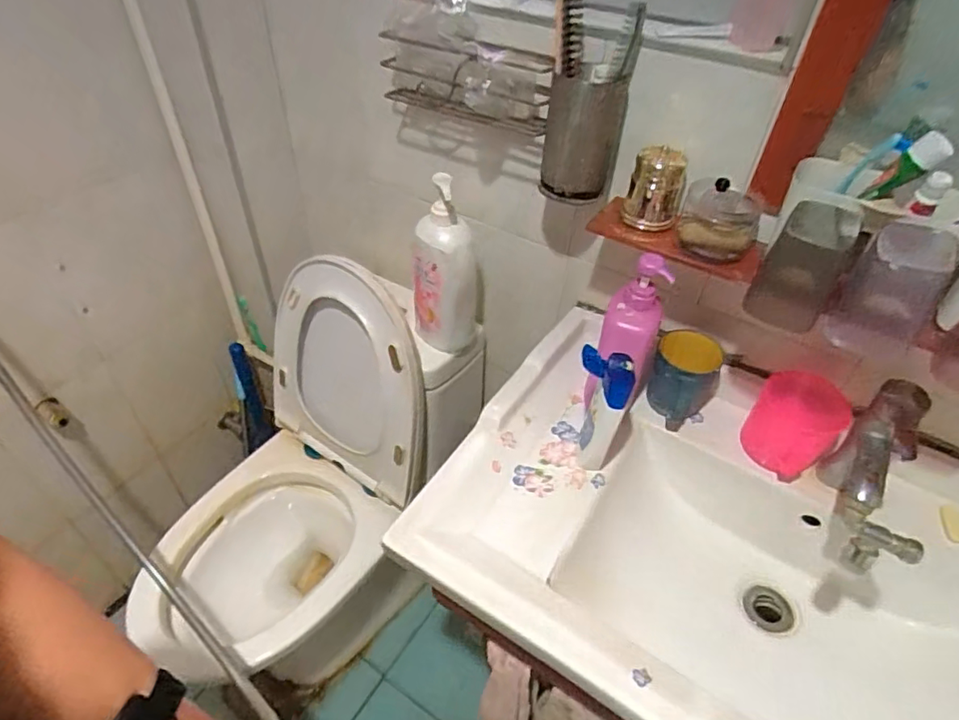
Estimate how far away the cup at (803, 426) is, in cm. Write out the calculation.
Edges: (825, 378), (763, 468)
Real size ≈ 13.7 cm
Apparent size = √((825 − 763)² + (468 − 378)²) = 109 px
Focal length ≈ 560 px
Depth = focal length × real size / apparent size = 560 × 13.7 / 109 = 70.4 cm
